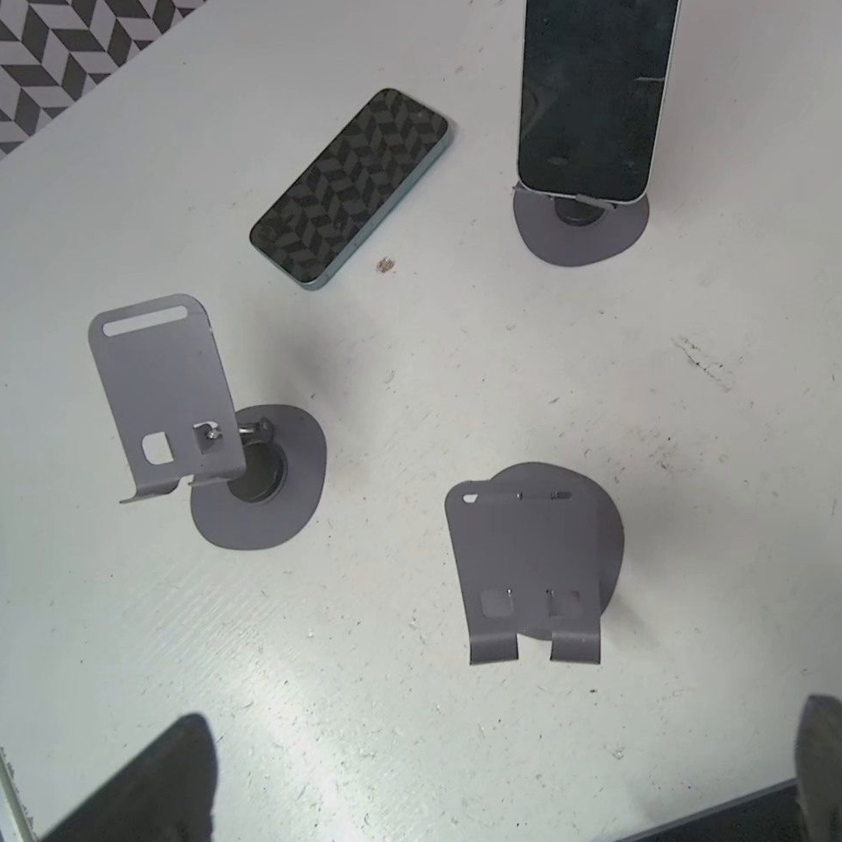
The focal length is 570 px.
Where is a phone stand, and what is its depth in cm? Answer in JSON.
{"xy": [158, 333], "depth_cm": 26.3}
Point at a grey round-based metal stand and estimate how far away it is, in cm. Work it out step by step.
Pixel: (574, 235)
Endpoints: (517, 224), (641, 234)
Size in the image = √((641 - 517)² + (234 - 224)²) = 124 px
True size ≈ 7.7 cm
Depth = focal length × true size / size in the image = 570 × 7.7 / 124 = 35.4 cm
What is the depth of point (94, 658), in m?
0.32
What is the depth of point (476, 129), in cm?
40.6
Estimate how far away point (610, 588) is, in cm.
28.9
